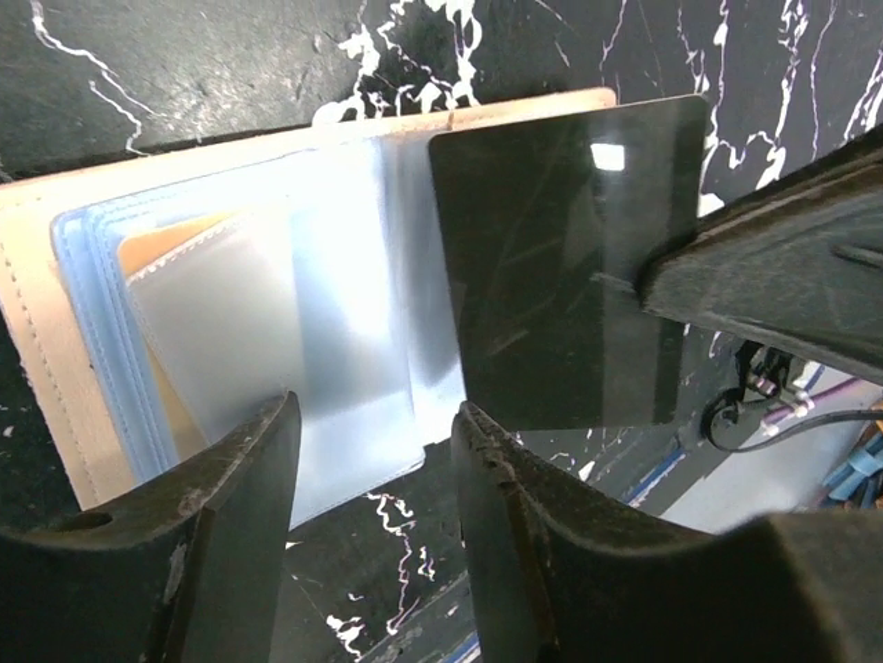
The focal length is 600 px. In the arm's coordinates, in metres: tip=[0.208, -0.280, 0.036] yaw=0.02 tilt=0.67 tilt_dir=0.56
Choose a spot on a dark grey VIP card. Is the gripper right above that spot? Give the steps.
Dark grey VIP card: at (567, 192)
Spot straight below the gripper: (336, 376)
Offset right in the image ≈ 0.035 m
Offset up in the image ≈ 0.054 m
Image right, in the arm's axes = (cos(yaw), sin(yaw)) = (cos(0.02), sin(0.02)) = (1.000, 0.020)
Image up, in the arm's axes = (-sin(yaw), cos(yaw)) = (-0.020, 1.000)
Move = offset right × image right + offset up × image up = 0.035 × (1.000, 0.020) + 0.054 × (-0.020, 1.000) = (0.034, 0.055) m
Target = tip + move = (0.208, -0.280) + (0.034, 0.055) = (0.242, -0.225) m
Distance to move = √(0.034² + 0.055²) = 0.065 m
Lined up (within 0.02 m)? 0.065 ≥ 0.02, so no
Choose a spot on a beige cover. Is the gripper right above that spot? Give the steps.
Beige cover: at (10, 213)
Spot straight below the gripper: (336, 376)
Offset right in the image ≈ -0.062 m
Offset up in the image ≈ 0.058 m
Image right, in the arm's axes = (cos(yaw), sin(yaw)) = (cos(0.02), sin(0.02)) = (1.000, 0.020)
Image up, in the arm's axes = (-sin(yaw), cos(yaw)) = (-0.020, 1.000)
Move = offset right × image right + offset up × image up = -0.062 × (1.000, 0.020) + 0.058 × (-0.020, 1.000) = (-0.063, 0.057) m
Target = tip + move = (0.208, -0.280) + (-0.063, 0.057) = (0.145, -0.223) m
Distance to move = √((-0.063)² + 0.057²) = 0.085 m
Lined up (within 0.02 m)? 0.085 ≥ 0.02, so no
